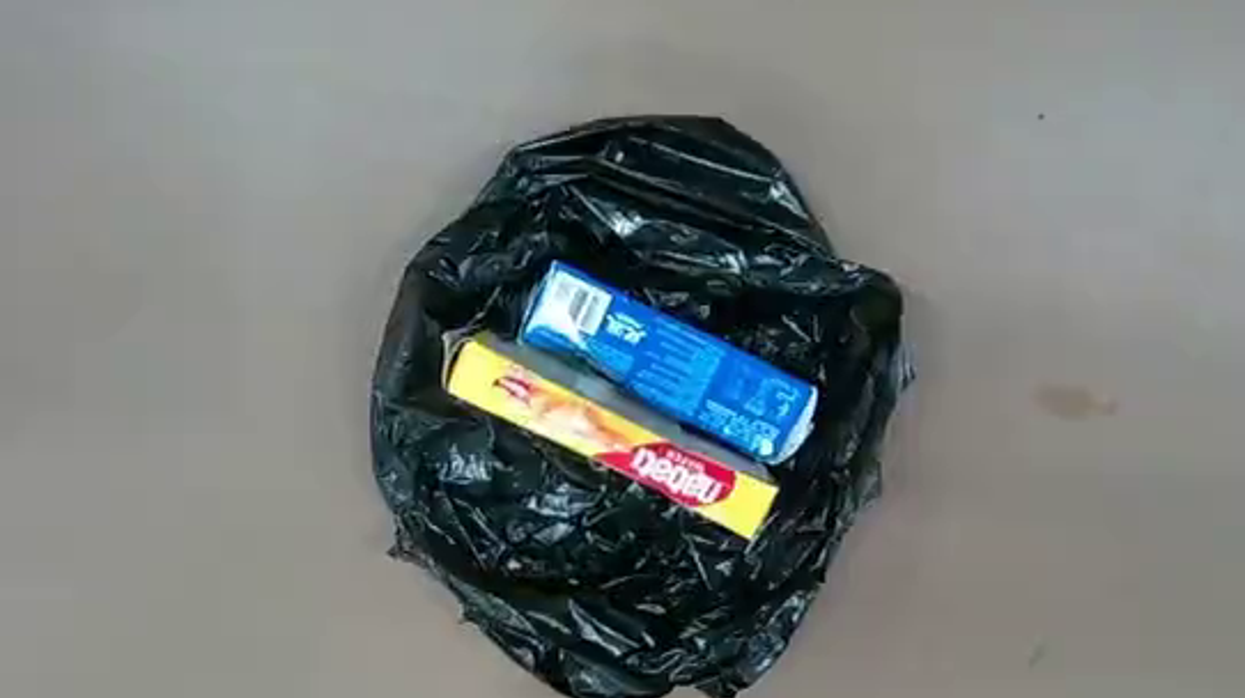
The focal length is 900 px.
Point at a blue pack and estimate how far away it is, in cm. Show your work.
Location: (667, 366)
Edges: (532, 296), (807, 434)
Span in pixels = √((807 - 532)² + (434 - 296)²) = 308 px
Physical span ≈ 18.5 cm
Depth = focal length × physical span / span in pixels = 900 × 18.5 / 308 = 54.1 cm
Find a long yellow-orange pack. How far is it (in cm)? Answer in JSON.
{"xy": [609, 437], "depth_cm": 50.8}
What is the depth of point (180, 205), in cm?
53.3
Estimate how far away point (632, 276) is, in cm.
56.0
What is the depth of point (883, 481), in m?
0.639
